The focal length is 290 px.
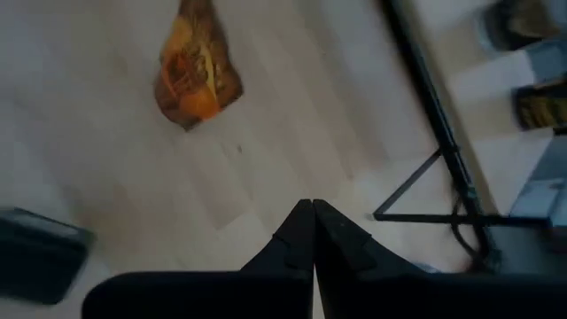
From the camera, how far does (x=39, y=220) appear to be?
0.19 meters

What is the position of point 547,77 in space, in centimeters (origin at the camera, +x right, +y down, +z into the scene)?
(25.5, -8.2, 28.0)

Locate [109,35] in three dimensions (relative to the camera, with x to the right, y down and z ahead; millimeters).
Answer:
(-147, -103, 234)

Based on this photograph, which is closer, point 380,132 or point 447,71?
point 447,71

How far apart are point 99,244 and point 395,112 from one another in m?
0.39

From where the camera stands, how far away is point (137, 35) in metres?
0.25

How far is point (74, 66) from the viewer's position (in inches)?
8.63

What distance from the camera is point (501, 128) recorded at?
0.26m

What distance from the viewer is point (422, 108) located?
18.11 inches

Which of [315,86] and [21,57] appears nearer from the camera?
[21,57]

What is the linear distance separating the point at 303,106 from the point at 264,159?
3.23 inches

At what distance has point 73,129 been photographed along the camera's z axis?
0.704 feet

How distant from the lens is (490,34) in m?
0.27

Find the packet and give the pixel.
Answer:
(197, 66)

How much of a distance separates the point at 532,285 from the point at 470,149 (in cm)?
23.8

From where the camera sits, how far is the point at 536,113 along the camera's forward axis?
286mm

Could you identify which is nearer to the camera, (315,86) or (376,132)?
(315,86)

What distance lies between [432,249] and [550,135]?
21.1 centimetres
